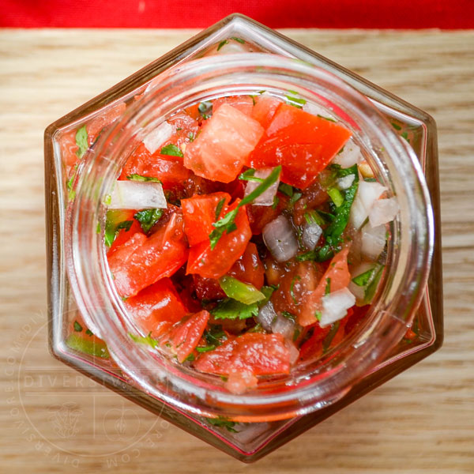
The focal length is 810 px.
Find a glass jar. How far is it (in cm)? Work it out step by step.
Position in the image: (95, 280)
Opposite edges: (181, 47), (304, 429)
Span in the image = sqrt((304 - 181)^2 + (429 - 47)^2) = 401 px
Physical span: about 6.7 cm
Distance = focal length * physical span / span in the image = 810 * 6.7 / 401 = 13.5 cm
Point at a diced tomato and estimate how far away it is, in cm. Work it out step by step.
Position in the image: (299, 144)
Opposite edges: (249, 157), (350, 132)
Span in the image = sqrt((350 - 249)^2 + (157 - 132)^2) = 104 px
Physical span: about 1.7 cm
Distance = focal length * physical span / span in the image = 810 * 1.7 / 104 = 13.2 cm
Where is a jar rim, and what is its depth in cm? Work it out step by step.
Position in the image: (113, 309)
Opposite edges: (81, 176), (416, 306)
Span in the image = sqrt((416 - 81)^2 + (306 - 176)^2) = 359 px
Physical span: about 5.9 cm
Distance = focal length * physical span / span in the image = 810 * 5.9 / 359 = 13.3 cm
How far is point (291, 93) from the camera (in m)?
0.137
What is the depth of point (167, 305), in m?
0.135
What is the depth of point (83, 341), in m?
0.150
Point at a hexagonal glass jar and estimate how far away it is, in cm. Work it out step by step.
Position in the image: (168, 404)
Opposite edges: (159, 59), (301, 432)
Span in the image = sqrt((301 - 159)^2 + (432 - 59)^2) = 399 px
Physical span: about 7.3 cm
Distance = focal length * physical span / span in the image = 810 * 7.3 / 399 = 14.8 cm
